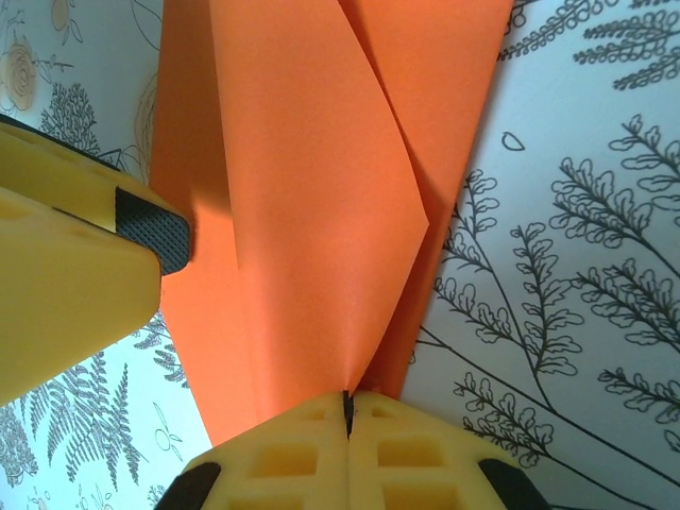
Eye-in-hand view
Checking: how far is the surface at (154, 134) from my camera right now? Give it in cm. Just the number. 12.5
Would the surface at (415, 221) be more than 4 cm from the camera in this shot? yes
depth of the surface at (91, 485)
Give it in cm. Just the number. 18.4
Judging from the image, how far is the surface at (154, 134) from the surface at (415, 221)? Give it in cm. Just the number. 9.0
